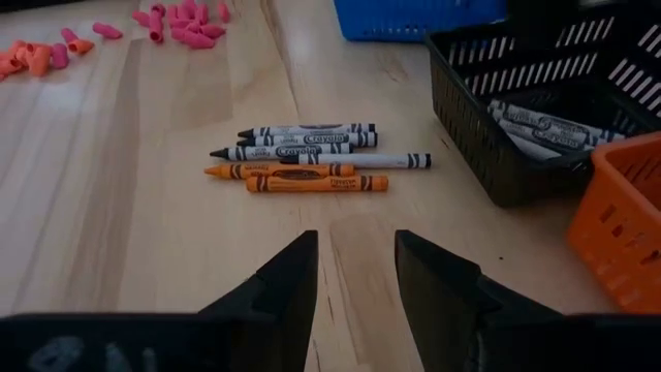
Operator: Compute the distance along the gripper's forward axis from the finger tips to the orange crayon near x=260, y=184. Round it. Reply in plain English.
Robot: Close to 9 cm.
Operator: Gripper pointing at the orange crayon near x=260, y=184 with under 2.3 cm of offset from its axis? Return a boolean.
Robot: false
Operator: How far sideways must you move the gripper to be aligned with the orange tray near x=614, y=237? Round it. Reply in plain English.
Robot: About 10 cm to the right.
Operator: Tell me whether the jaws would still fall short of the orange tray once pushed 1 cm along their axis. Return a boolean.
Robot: true
